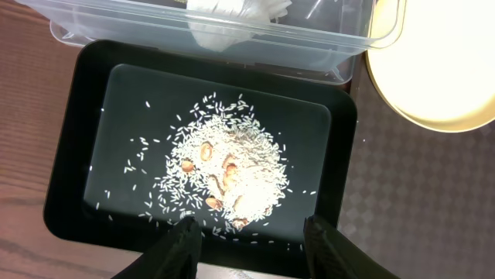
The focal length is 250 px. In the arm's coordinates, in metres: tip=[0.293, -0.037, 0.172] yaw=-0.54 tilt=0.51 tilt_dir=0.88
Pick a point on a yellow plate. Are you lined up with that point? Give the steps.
Yellow plate: at (431, 72)
Going straight down, the gripper lands at: (234, 179)
Gap right in the image ~ 0.225 m
Gap up in the image ~ 0.122 m
Image right, in the arm's axes = (cos(yaw), sin(yaw)) = (cos(-0.54), sin(-0.54)) = (0.858, -0.514)
Image up, in the arm's axes = (-sin(yaw), cos(yaw)) = (0.514, 0.858)
Move = gap right * image right + gap up * image up = 0.225 * (0.858, -0.514) + 0.122 * (0.514, 0.858) = (0.256, -0.011) m
New position = tip + move = (0.293, -0.037) + (0.256, -0.011) = (0.549, -0.048) m
Length of the move = sqrt(0.256**2 + (-0.011)**2) = 0.256 m
Lined up (within 0.02 m)? 0.256 >= 0.02, so no
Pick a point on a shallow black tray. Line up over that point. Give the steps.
Shallow black tray: at (76, 223)
Going straight down, the gripper lands at: (234, 179)
Gap right in the image ~ -0.158 m
Gap up in the image ~ -0.044 m
Image right, in the arm's axes = (cos(yaw), sin(yaw)) = (cos(-0.54), sin(-0.54)) = (0.858, -0.514)
Image up, in the arm's axes = (-sin(yaw), cos(yaw)) = (0.514, 0.858)
Move = gap right * image right + gap up * image up = -0.158 * (0.858, -0.514) + (-0.044) * (0.514, 0.858) = (-0.158, 0.043) m
New position = tip + move = (0.293, -0.037) + (-0.158, 0.043) = (0.135, 0.006) m
Length of the move = sqrt((-0.158)**2 + 0.043**2) = 0.164 m
Lined up to begin with (within 0.02 m)? 0.164 >= 0.02, so no
